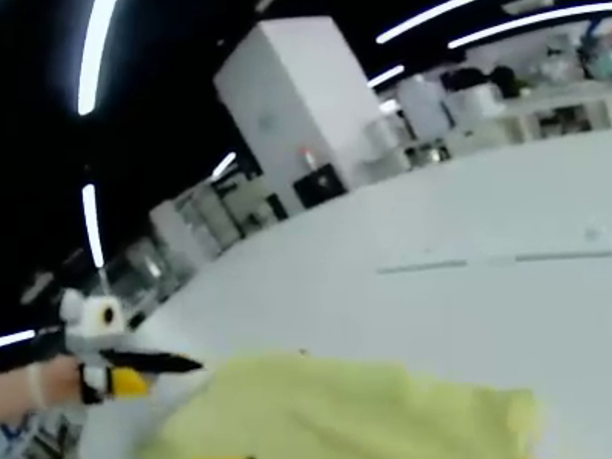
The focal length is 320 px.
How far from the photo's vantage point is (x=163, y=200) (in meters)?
5.967

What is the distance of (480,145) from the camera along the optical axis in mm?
1950

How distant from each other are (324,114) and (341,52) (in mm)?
922

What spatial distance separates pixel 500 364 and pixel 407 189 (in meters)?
0.689

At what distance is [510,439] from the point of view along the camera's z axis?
0.108 m

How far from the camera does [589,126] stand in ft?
9.832

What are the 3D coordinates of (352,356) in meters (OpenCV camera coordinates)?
(0.039, 0.112, 0.266)

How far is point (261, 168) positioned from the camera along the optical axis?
3.503 meters

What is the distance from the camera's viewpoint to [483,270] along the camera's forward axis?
0.274 metres

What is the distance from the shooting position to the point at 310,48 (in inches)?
112.90

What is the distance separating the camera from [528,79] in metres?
4.169

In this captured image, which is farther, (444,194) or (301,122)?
(301,122)

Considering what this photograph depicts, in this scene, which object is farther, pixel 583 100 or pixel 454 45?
pixel 454 45

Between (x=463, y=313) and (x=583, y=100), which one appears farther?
(x=583, y=100)

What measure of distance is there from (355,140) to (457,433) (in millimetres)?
2998

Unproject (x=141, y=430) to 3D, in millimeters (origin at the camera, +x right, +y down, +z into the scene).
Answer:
(-273, 276, 379)

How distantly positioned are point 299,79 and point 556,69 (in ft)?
14.370

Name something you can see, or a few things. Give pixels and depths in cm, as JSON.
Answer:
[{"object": "garment", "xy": [347, 453], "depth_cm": 16.1}]
